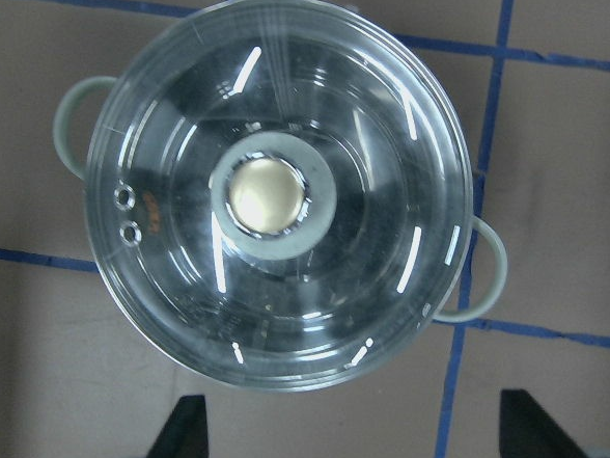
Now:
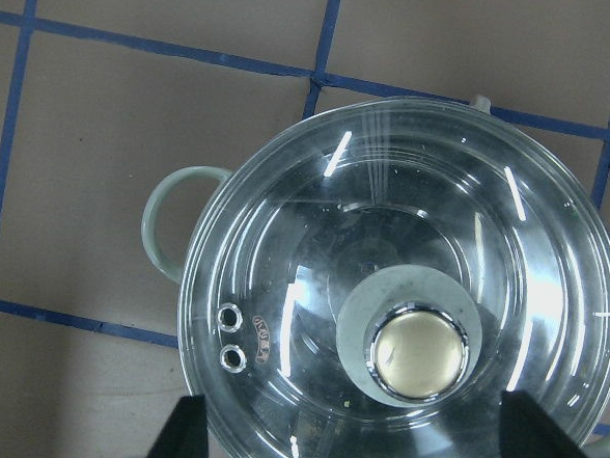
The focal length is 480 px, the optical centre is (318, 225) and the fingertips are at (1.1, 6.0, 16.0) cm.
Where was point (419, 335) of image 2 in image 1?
[264, 176]
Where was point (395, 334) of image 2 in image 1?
[246, 177]
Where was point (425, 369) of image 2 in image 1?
[271, 206]
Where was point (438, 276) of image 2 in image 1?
[293, 141]
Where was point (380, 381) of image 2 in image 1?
[234, 219]
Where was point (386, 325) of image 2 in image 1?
[237, 170]
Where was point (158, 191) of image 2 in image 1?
[64, 104]
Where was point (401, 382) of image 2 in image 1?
[250, 217]
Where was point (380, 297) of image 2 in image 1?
[238, 152]
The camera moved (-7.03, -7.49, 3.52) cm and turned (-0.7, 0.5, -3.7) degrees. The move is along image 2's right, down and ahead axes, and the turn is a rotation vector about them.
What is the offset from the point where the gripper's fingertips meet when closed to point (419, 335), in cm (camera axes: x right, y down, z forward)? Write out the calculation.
In image 1: (264, 176)
Lens distortion: small
With the camera's turn undone = (264, 176) rotated by (0.7, -0.5, 3.7) degrees = (263, 166)
Parallax in y = 166 - 335 = -169 px
Pixels from centre = 166 - 225 = -59 px
Depth = (focal length × move down - pixels from centre × move ahead) / parallax = (480 × (-7.49) - (-59) × 3.52) / (-169) = (-3595.2 - (-207.68)) / (-169) = -3387.52 / (-169) = 20.0 cm
Right of the camera = (x - centre x) × depth / focal length = (419 - 318) × 20.0 / 480 = 4.2 cm
Down from the camera = (y - centre y) × depth / focal length = (335 - 225) × 20.0 / 480 = 4.6 cm
From the fingertips = (right, down, depth) - fingertips = (4.2, 4.6, 20.0) - (1.1, 6.0, 16.0) = (3.1, -1.4, 4.0) cm
Is that point where the fingertips would close? no
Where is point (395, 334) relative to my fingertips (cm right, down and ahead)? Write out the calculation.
In image 1: (246, 177)
Lens distortion: small
With the camera's turn undone = (246, 177) rotated by (0.7, -0.5, 3.7) degrees = (245, 166)
Parallax in y = 166 - 334 = -168 px
Pixels from centre = 166 - 225 = -59 px
Depth = (focal length × move down - pixels from centre × move ahead) / parallax = (480 × (-7.49) - (-59) × 3.52) / (-168) = (-3595.2 - (-207.68)) / (-168) = -3387.52 / (-168) = 20.2 cm
Right of the camera = (x - centre x) × depth / focal length = (395 - 318) × 20.2 / 480 = 3.2 cm
Down from the camera = (y - centre y) × depth / focal length = (334 - 225) × 20.2 / 480 = 4.6 cm
From the fingertips = (right, down, depth) - fingertips = (3.2, 4.6, 20.2) - (1.1, 6.0, 16.0) = (2.1, -1.4, 4.2) cm
Is that point where the fingertips would close? no
